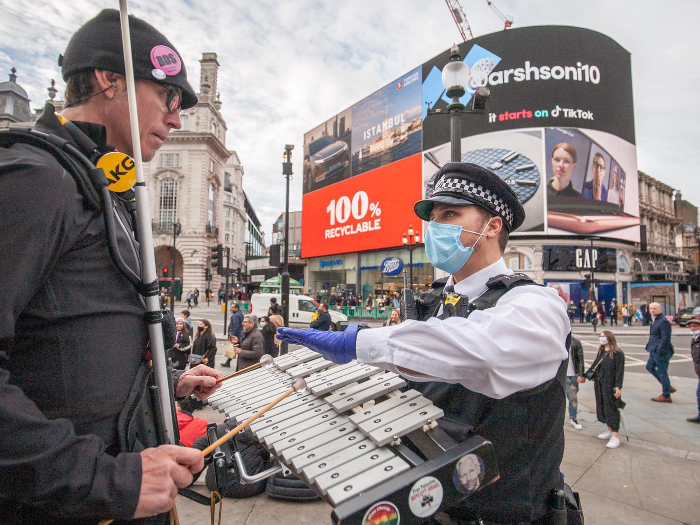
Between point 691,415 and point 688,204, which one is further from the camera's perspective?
point 688,204

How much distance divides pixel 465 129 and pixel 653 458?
2937 centimetres

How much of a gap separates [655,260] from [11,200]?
61.2 meters

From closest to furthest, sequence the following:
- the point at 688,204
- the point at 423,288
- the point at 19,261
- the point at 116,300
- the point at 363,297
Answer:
the point at 19,261 → the point at 116,300 → the point at 423,288 → the point at 363,297 → the point at 688,204

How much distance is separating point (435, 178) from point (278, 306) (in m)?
17.4

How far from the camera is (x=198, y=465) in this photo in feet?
3.89

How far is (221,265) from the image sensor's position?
17472 mm

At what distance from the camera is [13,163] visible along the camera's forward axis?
986 millimetres

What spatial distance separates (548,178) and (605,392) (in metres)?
27.3

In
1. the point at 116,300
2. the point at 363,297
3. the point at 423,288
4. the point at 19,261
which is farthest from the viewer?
the point at 363,297

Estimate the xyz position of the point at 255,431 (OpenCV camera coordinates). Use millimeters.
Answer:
(-406, 724, 1654)

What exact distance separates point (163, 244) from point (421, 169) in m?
32.3

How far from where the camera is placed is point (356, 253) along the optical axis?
126 ft

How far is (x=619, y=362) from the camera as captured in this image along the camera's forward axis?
6.43 m

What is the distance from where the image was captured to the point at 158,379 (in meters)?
1.35

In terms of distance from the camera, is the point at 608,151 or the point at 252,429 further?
the point at 608,151

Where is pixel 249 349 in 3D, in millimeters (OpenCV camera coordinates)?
(-2098, 1799, 7998)

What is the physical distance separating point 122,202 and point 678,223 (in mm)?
71518

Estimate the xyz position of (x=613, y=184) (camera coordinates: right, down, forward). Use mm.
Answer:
(20616, -6126, 31216)

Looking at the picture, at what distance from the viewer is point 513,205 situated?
2286mm

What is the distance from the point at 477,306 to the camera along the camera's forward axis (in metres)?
1.89

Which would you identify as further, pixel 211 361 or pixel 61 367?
pixel 211 361

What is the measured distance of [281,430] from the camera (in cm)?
162
